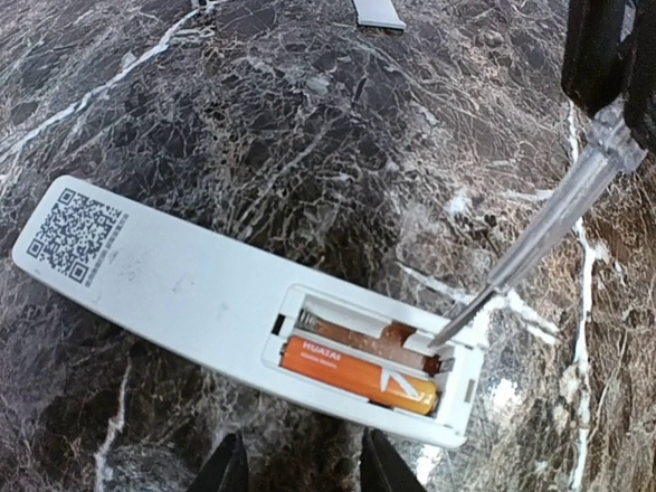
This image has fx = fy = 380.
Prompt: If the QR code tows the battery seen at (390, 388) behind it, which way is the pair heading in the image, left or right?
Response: left

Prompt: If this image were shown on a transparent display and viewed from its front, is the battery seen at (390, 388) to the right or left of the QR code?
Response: right

